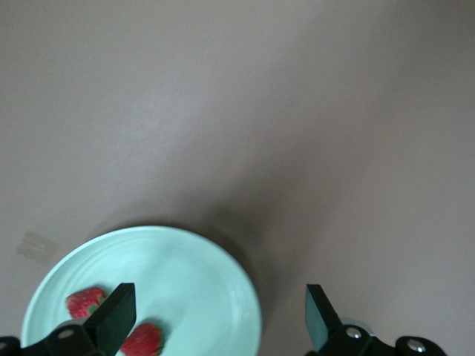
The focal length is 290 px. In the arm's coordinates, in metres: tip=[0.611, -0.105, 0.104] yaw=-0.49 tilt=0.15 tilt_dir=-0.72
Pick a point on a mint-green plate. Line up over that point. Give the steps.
Mint-green plate: at (194, 288)
Where the gripper would land: (212, 233)
Offset right in the image ≈ -0.018 m
Offset up in the image ≈ -0.048 m
Image right, in the arm's axes = (cos(yaw), sin(yaw)) = (cos(-0.49), sin(-0.49)) = (0.882, -0.471)
Image up, in the arm's axes = (-sin(yaw), cos(yaw)) = (0.471, 0.882)
Move = offset right * image right + offset up * image up = -0.018 * (0.882, -0.471) + (-0.048) * (0.471, 0.882) = (-0.038, -0.034) m
Goal = tip + move = (0.611, -0.105) + (-0.038, -0.034) = (0.573, -0.139) m
Distance to move = sqrt((-0.038)^2 + (-0.034)^2) = 0.051 m
Already lined up (within 0.02 m)? 0.051 >= 0.02, so no
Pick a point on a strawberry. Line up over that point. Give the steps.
Strawberry: at (83, 302)
Where the gripper would land: (212, 233)
Offset right in the image ≈ -0.109 m
Offset up in the image ≈ -0.044 m
Image right, in the arm's axes = (cos(yaw), sin(yaw)) = (cos(-0.49), sin(-0.49)) = (0.882, -0.471)
Image up, in the arm's axes = (-sin(yaw), cos(yaw)) = (0.471, 0.882)
Move = offset right * image right + offset up * image up = -0.109 * (0.882, -0.471) + (-0.044) * (0.471, 0.882) = (-0.117, 0.013) m
Goal = tip + move = (0.611, -0.105) + (-0.117, 0.013) = (0.494, -0.092) m
Distance to move = sqrt((-0.117)^2 + 0.013^2) = 0.118 m
Already lined up (within 0.02 m)? 0.118 >= 0.02, so no
